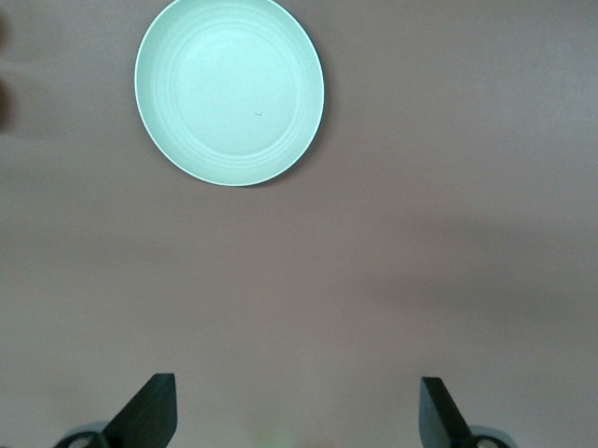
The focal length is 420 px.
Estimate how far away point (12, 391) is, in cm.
62.8
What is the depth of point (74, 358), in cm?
61.3
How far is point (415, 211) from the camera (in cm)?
55.2
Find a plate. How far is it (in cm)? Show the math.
Location: (230, 77)
Endpoints: (135, 86), (323, 86)
Span in the image = 323 - 135 = 188 px
Actual span ≈ 22.3 cm
Distance = focal length × actual span / span in the image = 420 × 22.3 / 188 = 49.8 cm
